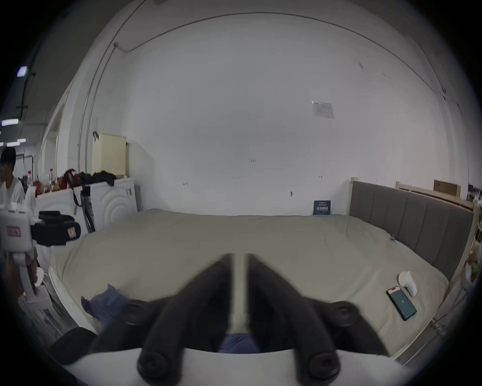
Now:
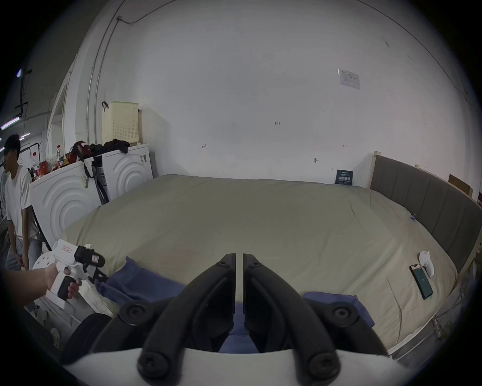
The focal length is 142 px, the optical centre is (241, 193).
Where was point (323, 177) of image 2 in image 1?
[300, 210]
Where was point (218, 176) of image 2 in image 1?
[199, 212]
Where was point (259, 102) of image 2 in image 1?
[236, 141]
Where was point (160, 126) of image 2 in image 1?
[145, 161]
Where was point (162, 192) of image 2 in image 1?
[144, 227]
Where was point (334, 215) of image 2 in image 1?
[304, 249]
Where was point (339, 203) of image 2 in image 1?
[312, 235]
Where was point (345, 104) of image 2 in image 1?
[319, 136]
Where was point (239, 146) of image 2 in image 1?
[218, 183]
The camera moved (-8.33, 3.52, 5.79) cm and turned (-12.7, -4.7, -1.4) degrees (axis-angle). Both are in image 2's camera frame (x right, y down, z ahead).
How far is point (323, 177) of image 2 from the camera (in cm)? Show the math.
Match in image 1: (300, 210)
Lens distortion: too large to triangulate
Depth by eye ≈ 112.0 cm
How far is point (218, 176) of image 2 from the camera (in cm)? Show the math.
Match in image 1: (199, 212)
Lens distortion: small
With the camera's turn undone = (199, 212) rotated by (12.7, 4.7, 1.4) degrees = (212, 179)
Disparity in x = 212 - 218 = -6 px, too small to triangulate
Depth by eye ≈ 130.3 cm
